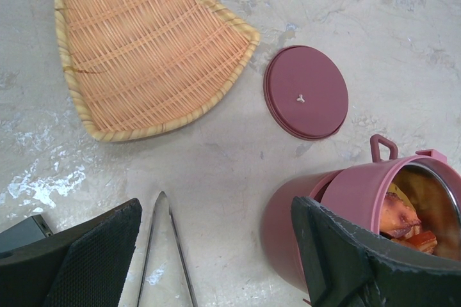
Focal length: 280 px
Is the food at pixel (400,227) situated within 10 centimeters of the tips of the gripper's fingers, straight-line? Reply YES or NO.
NO
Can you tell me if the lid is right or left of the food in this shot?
Left
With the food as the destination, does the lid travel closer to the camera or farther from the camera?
Closer
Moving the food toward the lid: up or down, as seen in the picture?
Up
